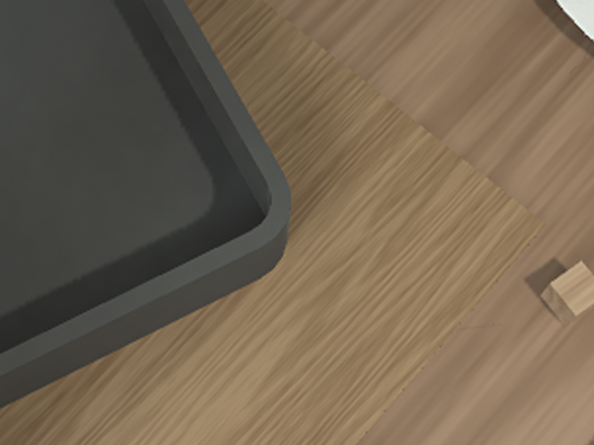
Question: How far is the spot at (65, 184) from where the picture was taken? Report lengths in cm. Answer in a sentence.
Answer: The spot at (65, 184) sits about 54.3 centimeters away.

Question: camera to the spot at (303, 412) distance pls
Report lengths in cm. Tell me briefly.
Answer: Depth: 51.5 centimeters.

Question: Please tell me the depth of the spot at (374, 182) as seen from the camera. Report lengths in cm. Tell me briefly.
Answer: 55.3 centimeters or so.

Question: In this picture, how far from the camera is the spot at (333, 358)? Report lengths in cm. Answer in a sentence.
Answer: I'd say 52.4 centimeters.

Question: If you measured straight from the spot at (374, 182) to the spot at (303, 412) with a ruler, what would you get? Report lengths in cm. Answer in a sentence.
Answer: It's about 10.8 centimeters.

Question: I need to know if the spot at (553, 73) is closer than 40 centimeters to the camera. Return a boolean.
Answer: False

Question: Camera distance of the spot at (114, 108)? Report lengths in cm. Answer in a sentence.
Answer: That's 55.7 centimeters.

